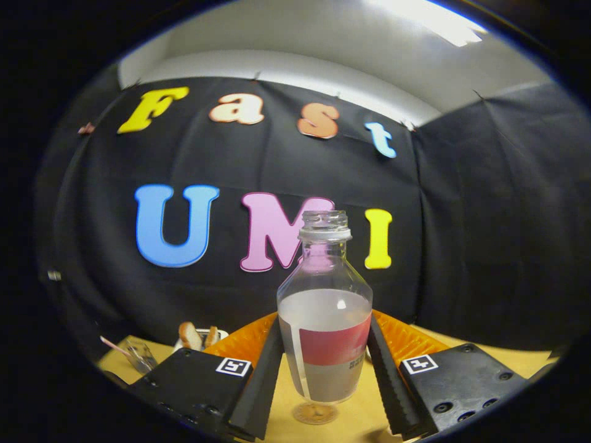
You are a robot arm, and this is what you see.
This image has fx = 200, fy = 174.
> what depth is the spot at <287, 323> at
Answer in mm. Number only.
103
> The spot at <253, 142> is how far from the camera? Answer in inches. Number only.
28.1
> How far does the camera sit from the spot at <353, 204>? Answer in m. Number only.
0.807
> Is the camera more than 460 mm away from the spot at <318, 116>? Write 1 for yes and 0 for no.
1
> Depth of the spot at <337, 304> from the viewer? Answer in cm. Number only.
9.7
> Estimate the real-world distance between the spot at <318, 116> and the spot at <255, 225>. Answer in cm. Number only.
67.0
